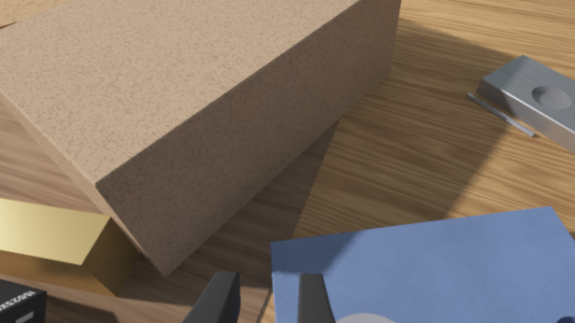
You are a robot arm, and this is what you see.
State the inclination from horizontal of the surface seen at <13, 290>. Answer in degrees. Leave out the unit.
44
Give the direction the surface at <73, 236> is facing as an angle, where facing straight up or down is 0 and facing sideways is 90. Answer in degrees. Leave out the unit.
0
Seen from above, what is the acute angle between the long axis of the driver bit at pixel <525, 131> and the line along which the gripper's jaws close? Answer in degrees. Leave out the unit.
53
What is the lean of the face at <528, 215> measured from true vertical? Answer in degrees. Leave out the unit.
89
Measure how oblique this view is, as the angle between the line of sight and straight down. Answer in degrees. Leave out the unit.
40
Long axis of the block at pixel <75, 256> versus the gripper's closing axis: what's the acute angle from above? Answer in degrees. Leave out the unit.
10
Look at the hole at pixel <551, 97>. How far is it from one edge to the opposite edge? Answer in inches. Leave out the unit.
0.8
